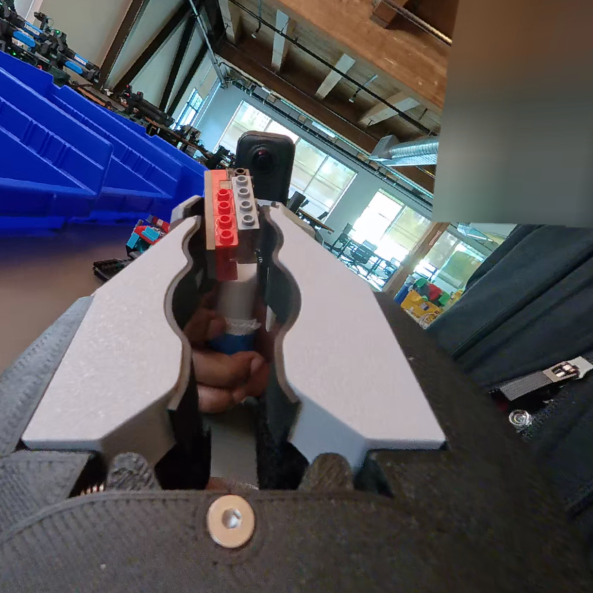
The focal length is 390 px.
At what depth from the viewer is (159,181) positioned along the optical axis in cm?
56.2

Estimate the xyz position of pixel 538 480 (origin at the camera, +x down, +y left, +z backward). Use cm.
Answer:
(2.6, -3.4, -6.9)

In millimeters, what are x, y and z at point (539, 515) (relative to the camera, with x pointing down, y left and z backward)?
(29, -32, -65)

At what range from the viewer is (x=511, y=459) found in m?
0.07

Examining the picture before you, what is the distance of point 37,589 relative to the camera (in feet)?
0.14

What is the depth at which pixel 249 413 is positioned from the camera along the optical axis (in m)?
0.32

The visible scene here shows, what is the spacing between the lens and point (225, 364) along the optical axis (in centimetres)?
24.3

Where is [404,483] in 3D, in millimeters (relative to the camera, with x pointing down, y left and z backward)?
(27, -14, -65)

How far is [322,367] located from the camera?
0.262ft

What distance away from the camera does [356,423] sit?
0.07m

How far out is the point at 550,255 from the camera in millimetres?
305

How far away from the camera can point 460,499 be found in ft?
0.21
